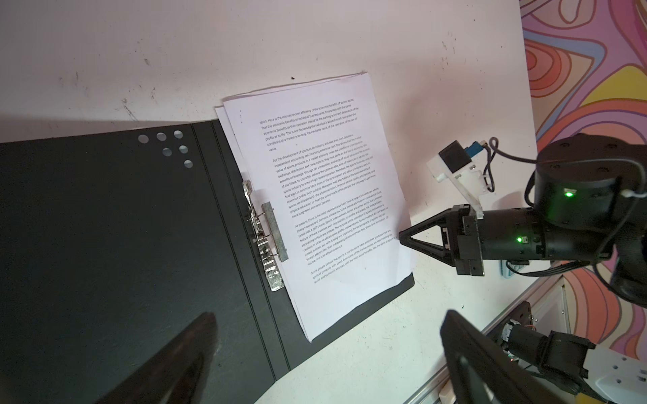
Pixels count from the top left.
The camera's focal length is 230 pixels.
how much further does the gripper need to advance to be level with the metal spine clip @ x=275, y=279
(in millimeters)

Around 152 mm forward.

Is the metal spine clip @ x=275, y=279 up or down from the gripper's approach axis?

Shift down.

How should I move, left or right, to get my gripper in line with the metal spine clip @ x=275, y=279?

Confirmed: left.

